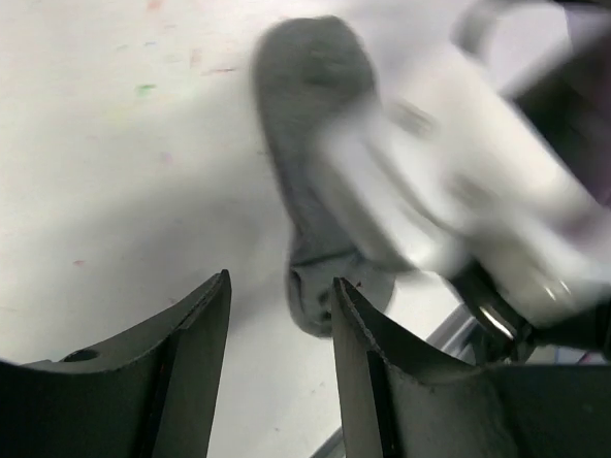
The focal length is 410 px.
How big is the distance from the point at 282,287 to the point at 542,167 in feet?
0.51

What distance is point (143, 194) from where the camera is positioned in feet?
0.58

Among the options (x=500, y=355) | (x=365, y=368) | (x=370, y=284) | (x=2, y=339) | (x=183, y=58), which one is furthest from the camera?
(x=500, y=355)

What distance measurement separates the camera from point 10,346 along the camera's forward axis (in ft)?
0.47

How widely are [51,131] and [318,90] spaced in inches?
5.65

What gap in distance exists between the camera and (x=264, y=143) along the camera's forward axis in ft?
0.71

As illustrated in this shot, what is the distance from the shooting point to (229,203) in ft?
0.67

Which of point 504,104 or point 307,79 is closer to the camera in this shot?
point 504,104

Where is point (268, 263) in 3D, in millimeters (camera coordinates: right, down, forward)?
(-20, 19, 216)

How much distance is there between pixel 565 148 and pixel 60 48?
19.1cm

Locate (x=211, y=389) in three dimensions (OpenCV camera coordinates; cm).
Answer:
(-2.8, 4.7, 11.6)

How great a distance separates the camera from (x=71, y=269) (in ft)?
0.52

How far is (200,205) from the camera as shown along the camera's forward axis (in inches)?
7.58

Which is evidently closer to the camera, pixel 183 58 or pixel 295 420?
pixel 183 58

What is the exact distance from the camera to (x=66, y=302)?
0.16m

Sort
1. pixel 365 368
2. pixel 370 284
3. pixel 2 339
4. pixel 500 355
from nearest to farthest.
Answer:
1. pixel 365 368
2. pixel 2 339
3. pixel 370 284
4. pixel 500 355

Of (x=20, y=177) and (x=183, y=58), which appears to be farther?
(x=183, y=58)

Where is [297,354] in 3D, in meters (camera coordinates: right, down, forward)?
(-0.004, 0.071, 0.227)

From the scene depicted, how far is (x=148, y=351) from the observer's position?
7.5 cm

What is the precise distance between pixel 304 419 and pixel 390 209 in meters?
0.18

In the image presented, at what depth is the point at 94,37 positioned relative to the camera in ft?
0.54

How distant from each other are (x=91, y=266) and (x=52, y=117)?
61mm

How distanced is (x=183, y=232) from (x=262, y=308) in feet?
0.19
